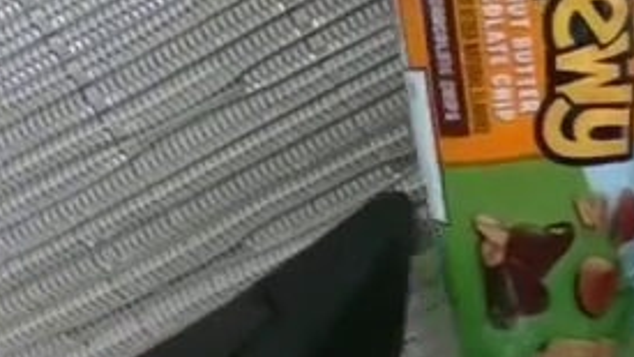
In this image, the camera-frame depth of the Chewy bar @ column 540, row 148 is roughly nine centimetres.
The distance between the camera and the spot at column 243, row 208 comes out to eleven centimetres.
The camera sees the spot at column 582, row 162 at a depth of nine centimetres.
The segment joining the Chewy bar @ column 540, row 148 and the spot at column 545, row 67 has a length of one centimetre.
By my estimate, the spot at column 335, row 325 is seven centimetres from the camera.
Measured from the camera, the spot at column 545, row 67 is nine centimetres away.
